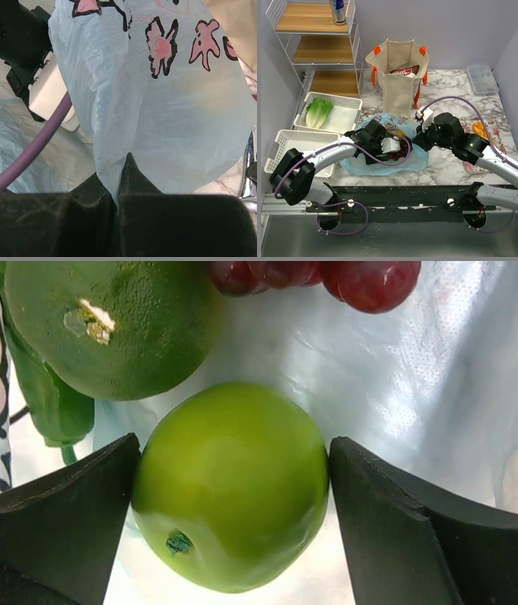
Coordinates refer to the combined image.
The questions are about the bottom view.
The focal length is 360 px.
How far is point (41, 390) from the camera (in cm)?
16.6
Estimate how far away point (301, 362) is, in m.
0.160
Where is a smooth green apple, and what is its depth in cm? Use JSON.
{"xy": [230, 483], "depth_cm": 11.3}
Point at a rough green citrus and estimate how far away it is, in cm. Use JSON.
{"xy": [104, 291], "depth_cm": 10.9}
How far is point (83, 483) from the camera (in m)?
0.098
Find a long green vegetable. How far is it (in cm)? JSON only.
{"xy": [43, 386], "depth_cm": 16.5}
